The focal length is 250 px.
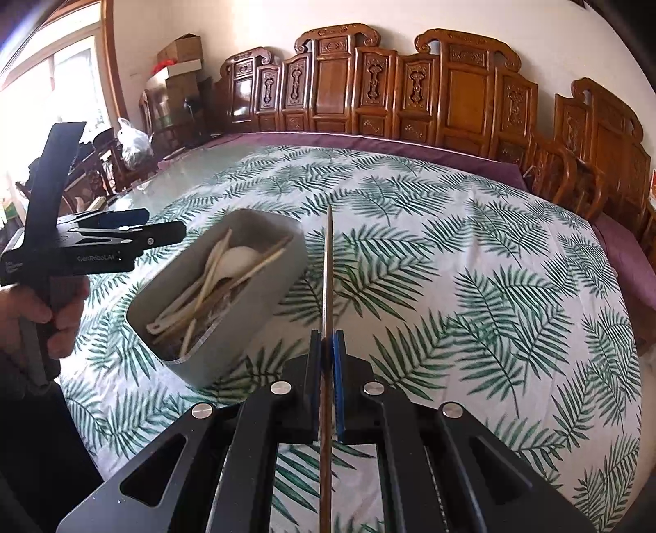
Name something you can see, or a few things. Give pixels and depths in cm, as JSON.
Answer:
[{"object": "bin", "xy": [245, 328], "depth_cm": 22.5}, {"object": "brown chopstick", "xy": [328, 262], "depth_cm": 15.6}, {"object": "bag", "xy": [131, 143], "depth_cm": 126.4}, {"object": "round table", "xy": [451, 267], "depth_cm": 28.8}]

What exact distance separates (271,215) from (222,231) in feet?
0.229

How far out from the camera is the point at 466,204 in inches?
15.57

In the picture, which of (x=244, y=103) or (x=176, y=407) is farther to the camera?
(x=244, y=103)

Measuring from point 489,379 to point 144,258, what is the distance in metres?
0.515

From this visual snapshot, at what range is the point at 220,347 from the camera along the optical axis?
0.197 meters

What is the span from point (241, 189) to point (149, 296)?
33.5 centimetres

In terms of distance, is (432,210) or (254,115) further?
(254,115)

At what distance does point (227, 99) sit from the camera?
1.430 m

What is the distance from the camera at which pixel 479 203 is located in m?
0.398

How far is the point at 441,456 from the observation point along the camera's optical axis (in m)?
0.053

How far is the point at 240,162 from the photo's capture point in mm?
632

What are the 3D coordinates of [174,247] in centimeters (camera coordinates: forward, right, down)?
(36.7, -25.5, -4.9)

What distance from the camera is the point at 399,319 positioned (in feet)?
0.797

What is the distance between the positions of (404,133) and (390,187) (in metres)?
0.842

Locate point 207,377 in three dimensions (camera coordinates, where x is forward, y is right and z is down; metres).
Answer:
(0.193, -0.106, 0.089)

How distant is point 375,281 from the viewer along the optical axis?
0.927ft

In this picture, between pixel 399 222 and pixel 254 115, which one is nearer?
pixel 399 222
